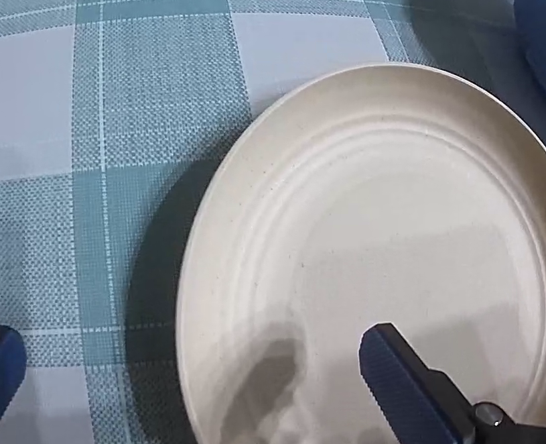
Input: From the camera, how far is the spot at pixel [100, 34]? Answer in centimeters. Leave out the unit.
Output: 15.8
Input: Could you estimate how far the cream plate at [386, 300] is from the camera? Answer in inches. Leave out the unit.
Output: 6.1
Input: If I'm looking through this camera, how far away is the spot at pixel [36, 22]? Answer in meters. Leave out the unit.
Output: 0.153
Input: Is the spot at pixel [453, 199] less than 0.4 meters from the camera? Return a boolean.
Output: true
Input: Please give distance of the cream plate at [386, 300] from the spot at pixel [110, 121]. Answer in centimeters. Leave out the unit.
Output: 12.9
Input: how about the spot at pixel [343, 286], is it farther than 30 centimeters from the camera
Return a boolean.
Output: false
